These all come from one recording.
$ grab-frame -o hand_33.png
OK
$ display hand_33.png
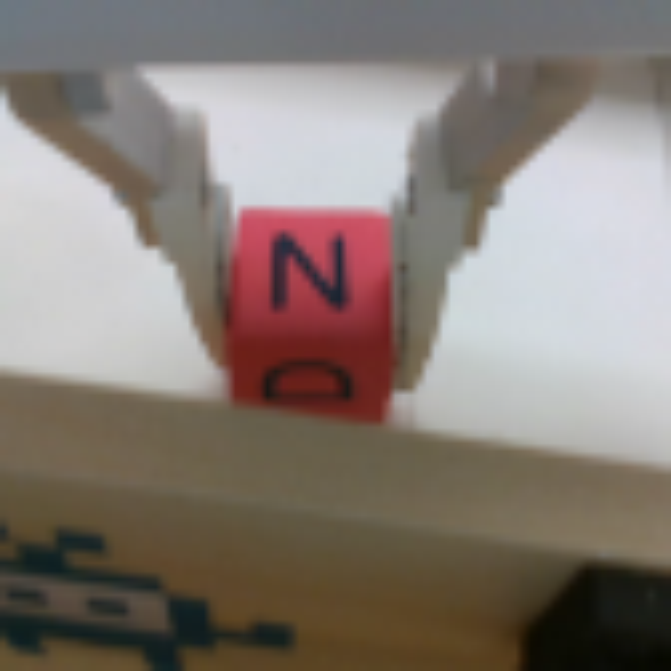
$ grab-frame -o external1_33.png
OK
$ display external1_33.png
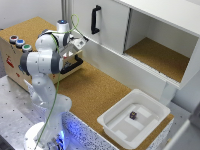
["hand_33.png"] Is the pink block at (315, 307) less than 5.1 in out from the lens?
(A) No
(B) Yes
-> A
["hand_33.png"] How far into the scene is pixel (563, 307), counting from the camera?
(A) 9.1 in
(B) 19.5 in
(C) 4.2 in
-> A
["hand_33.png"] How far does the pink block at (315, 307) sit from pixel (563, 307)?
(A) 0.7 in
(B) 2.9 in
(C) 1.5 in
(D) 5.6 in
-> B
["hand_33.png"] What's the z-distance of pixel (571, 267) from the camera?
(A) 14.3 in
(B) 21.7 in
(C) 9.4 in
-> C
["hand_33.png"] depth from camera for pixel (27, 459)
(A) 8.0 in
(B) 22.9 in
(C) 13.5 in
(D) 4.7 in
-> D
